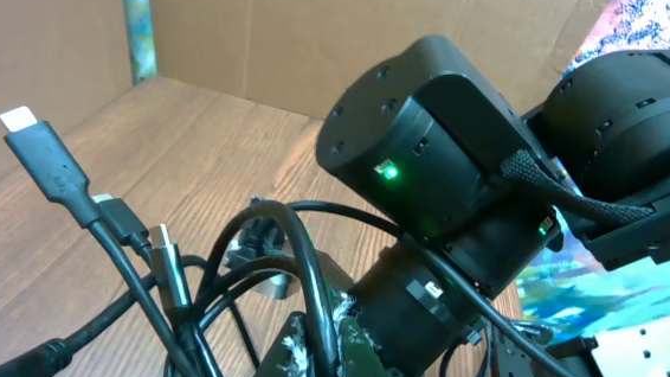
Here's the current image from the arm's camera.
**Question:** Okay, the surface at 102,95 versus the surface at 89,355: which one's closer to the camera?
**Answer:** The surface at 89,355.

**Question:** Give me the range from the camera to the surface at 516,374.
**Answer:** 46.8 cm.

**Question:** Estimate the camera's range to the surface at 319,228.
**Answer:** 61.7 cm.

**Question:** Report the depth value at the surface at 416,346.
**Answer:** 18.1 cm.

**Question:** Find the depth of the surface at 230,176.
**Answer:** 66.8 cm.

